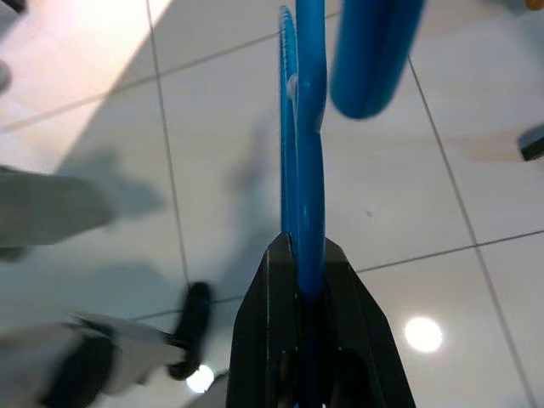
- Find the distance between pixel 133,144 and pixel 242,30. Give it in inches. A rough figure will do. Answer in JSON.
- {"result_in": 15}
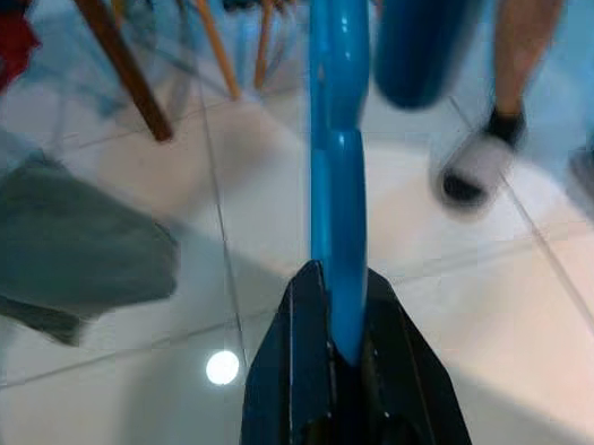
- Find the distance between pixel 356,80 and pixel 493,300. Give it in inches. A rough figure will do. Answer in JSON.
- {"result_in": 32}
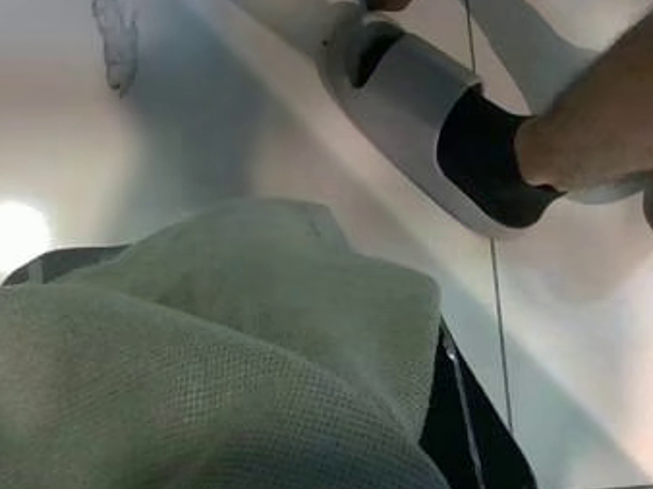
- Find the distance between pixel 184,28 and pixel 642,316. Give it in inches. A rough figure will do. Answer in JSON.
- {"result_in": 22}
